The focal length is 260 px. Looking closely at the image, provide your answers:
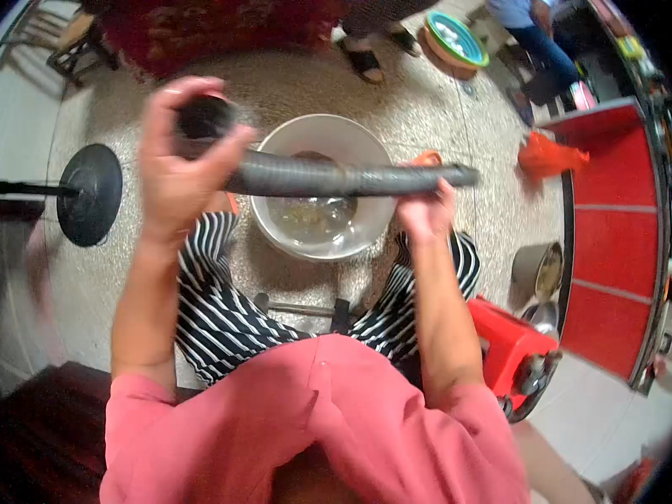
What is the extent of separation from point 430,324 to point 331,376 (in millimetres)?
159

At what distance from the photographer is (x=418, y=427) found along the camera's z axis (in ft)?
0.63

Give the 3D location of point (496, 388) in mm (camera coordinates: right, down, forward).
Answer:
(397, 320, 471)

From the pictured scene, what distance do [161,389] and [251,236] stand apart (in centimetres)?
63.5

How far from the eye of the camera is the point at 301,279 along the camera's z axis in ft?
2.72

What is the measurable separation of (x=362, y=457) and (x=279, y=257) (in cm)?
69.9

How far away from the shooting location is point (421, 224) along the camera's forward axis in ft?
1.23

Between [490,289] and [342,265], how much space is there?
27.34 inches

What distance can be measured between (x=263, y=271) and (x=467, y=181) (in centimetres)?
64.8

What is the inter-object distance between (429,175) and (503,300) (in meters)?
1.00

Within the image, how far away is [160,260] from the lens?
17.6 cm

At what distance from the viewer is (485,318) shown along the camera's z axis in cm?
62.6

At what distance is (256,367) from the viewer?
0.914 feet

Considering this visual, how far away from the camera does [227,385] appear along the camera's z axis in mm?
242

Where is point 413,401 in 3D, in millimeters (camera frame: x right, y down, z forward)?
(86, 158, 234)

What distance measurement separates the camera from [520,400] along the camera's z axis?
458 mm

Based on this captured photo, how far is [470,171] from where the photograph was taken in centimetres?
38.2

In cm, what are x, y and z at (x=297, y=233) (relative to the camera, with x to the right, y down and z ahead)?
(-10.4, -5.1, 70.0)
